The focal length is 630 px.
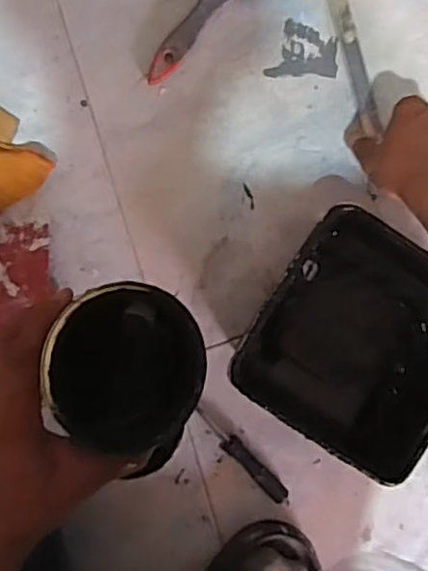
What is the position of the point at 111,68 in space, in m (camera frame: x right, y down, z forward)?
(-0.101, -0.213, 0.588)

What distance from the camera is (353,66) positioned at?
0.62 m

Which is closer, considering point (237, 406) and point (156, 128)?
point (156, 128)

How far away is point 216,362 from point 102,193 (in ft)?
0.67

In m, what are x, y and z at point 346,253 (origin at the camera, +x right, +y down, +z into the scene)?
(0.135, -0.035, 0.649)

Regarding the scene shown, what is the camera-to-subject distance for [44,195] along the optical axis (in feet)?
1.96

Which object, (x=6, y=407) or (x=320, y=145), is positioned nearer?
(x=6, y=407)

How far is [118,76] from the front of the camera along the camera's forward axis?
0.59 meters

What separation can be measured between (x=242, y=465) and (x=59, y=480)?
0.825 ft

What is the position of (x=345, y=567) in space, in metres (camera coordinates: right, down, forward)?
(0.136, 0.286, 0.715)

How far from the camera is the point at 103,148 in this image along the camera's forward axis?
603 mm

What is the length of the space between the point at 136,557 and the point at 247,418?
0.564 feet

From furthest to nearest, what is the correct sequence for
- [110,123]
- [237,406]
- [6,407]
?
1. [237,406]
2. [110,123]
3. [6,407]

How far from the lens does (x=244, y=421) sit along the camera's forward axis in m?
0.67

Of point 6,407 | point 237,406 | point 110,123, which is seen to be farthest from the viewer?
point 237,406

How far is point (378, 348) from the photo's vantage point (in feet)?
2.22

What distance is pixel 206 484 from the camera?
0.68 m

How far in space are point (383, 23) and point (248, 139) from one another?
0.18 meters

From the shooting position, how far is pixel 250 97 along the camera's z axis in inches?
24.16

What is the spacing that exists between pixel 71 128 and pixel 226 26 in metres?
0.18

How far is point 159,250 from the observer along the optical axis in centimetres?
62.5

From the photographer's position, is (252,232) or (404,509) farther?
(404,509)

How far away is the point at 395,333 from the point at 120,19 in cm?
42.6
